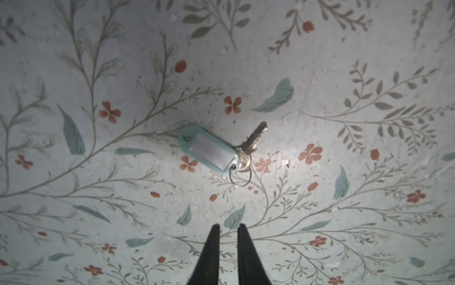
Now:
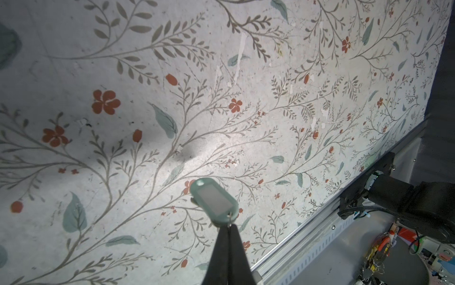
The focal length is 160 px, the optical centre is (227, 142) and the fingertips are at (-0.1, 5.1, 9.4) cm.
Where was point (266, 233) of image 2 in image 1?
out of view
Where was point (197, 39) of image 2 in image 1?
[430, 126]
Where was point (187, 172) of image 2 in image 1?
[325, 229]
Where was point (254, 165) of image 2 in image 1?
[387, 254]
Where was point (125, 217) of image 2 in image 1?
[259, 236]
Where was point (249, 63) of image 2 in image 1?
out of view
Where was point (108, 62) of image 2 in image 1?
[336, 126]
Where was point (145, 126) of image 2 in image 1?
[323, 182]
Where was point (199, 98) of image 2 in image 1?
[385, 178]
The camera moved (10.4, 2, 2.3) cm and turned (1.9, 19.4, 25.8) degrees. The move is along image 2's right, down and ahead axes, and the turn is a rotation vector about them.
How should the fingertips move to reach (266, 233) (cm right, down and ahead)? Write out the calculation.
Match in image 1: out of view, so can't triangulate
Estimated depth ≈ 24.4 cm
Right of the camera ≈ 5.9 cm
Down from the camera ≈ 12.9 cm
From the fingertips = (right, down, depth) - fingertips = (5.9, 12.9, 24.4) - (-0.1, 5.1, 9.4) = (6.0, 7.8, 15.0) cm
Is that point where the fingertips would close? no
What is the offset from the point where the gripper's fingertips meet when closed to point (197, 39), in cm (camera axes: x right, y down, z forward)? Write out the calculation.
Match in image 1: (430, 126)
Lens distortion: small
Corrected for the turn = (430, 126) rotated by (-1.9, -19.4, -25.8) degrees = (311, 81)
Shift in x = 311 - 197 = 114 px
Pixels from centre = 311 - 227 = 84 px
Depth = (focal length · move right - pixels from centre · move ahead) / shift = (160 · 10.4 - 84 · 2.3) / 114 = (1664 - 193.2) / 114 = 1470.8 / 114 = 12.9 cm
Right of the camera ≈ -2.4 cm
Down from the camera ≈ -7.8 cm
From the fingertips = (right, down, depth) - fingertips = (-2.4, -7.8, 12.9) - (-0.1, 5.1, 9.4) = (-2.3, -12.9, 3.5) cm
Is that point where the fingertips would close? no
